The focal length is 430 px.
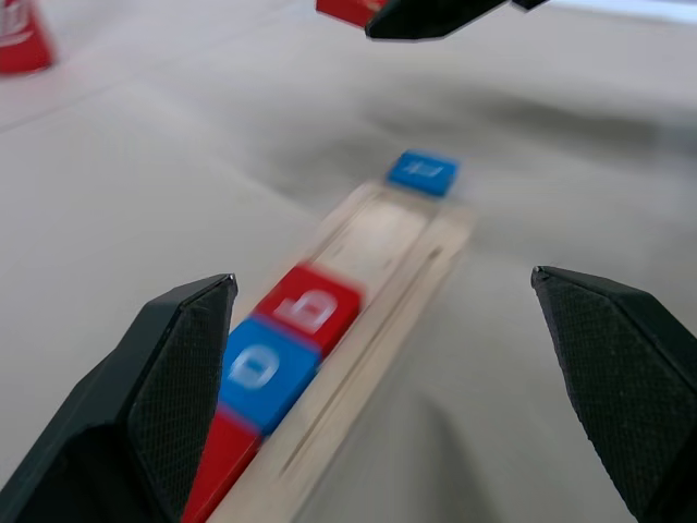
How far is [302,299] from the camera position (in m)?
0.162

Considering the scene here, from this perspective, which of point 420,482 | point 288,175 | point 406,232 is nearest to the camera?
point 420,482

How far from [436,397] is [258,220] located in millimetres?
117

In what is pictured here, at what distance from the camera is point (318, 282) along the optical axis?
0.551ft

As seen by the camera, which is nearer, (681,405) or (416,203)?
(681,405)

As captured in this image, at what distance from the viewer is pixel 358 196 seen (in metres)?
0.218

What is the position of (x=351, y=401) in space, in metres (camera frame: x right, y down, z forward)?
(0.001, 0.046, 0.141)

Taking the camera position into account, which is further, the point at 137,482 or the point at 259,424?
the point at 259,424

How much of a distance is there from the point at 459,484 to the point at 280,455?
0.053 metres

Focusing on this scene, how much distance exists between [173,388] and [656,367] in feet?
0.243

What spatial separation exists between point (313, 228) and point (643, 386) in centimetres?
15.7

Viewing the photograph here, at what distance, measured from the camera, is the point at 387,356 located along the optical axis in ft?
0.503

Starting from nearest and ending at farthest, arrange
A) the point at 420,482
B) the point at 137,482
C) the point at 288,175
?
the point at 137,482
the point at 420,482
the point at 288,175

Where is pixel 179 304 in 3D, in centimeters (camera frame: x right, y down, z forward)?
(-3.0, 0.8, 7.6)

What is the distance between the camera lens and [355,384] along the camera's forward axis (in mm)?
146

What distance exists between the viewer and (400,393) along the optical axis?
0.145 meters

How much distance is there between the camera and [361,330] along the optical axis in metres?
0.160

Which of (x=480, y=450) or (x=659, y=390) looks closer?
(x=659, y=390)

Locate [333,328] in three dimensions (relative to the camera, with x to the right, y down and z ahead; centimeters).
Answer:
(-0.5, 2.4, 15.4)

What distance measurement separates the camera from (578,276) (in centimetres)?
9.1

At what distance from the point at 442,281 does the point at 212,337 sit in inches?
4.54

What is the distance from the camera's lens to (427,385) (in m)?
0.147
